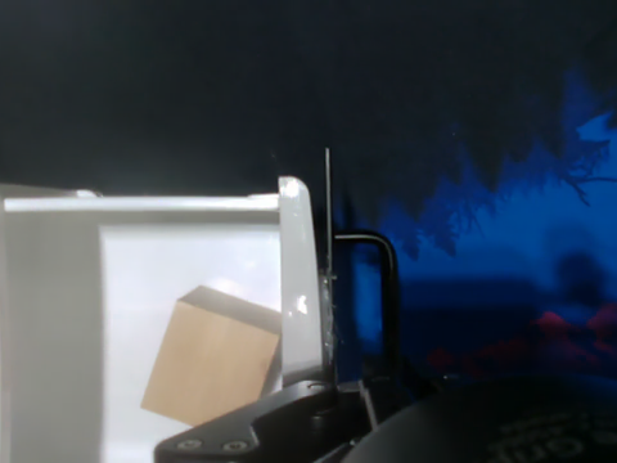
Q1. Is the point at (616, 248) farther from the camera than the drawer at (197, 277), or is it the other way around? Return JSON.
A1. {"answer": "point at (616, 248)"}

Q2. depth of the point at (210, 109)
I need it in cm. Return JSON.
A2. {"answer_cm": 40.1}

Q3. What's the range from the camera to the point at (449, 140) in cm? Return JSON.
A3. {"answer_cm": 39.5}

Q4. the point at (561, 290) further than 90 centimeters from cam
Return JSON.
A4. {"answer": false}

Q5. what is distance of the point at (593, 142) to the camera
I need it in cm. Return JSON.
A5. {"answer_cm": 39.0}

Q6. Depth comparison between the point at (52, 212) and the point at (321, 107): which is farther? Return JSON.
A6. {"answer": "point at (321, 107)"}

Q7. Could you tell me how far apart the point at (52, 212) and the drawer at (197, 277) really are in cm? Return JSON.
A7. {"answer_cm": 9.6}

